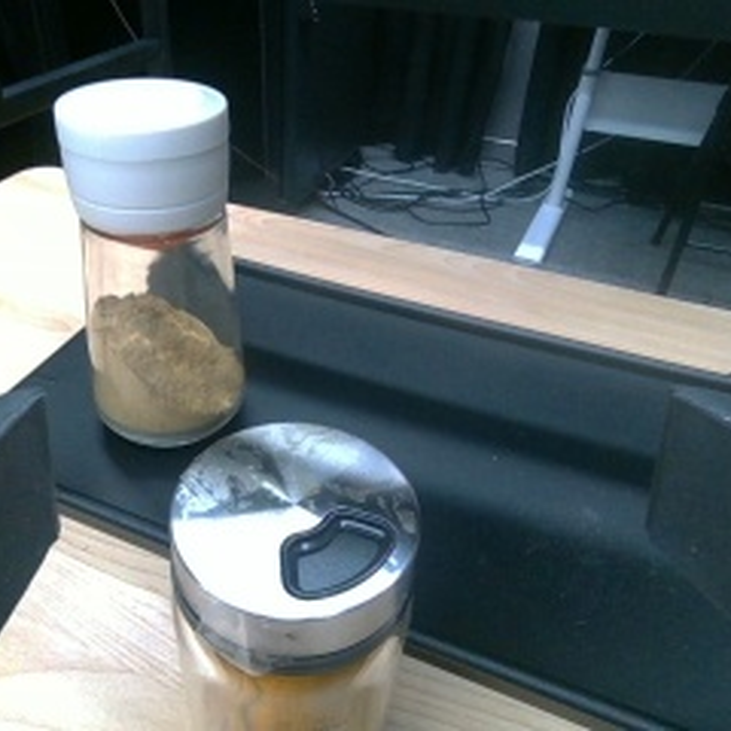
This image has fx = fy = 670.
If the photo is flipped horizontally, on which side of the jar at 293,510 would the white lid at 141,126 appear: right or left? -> right
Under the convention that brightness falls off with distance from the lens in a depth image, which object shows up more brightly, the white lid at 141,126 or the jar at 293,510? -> the jar
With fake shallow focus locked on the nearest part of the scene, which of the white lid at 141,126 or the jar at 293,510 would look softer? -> the white lid
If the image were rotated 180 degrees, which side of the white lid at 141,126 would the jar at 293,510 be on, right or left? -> left
